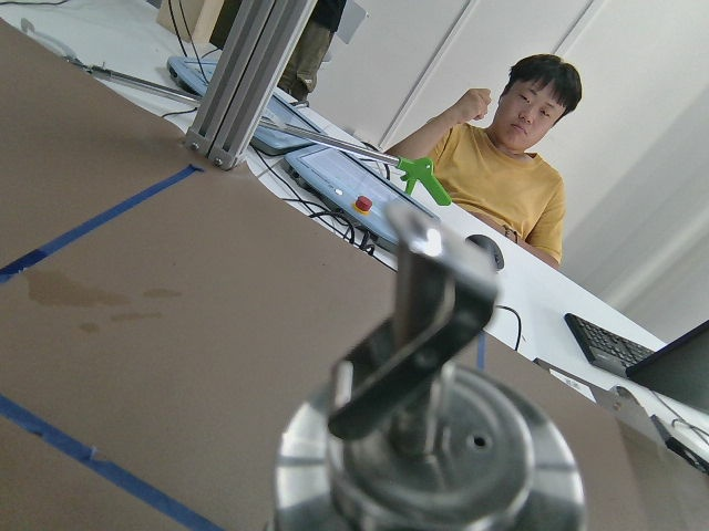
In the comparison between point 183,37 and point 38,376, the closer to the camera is point 38,376.
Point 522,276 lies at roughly 117.1 cm from the camera.
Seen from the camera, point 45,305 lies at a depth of 35.4 cm.
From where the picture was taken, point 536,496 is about 16.4 cm away.
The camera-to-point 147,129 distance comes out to 59.4 cm.
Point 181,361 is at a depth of 37.8 cm.
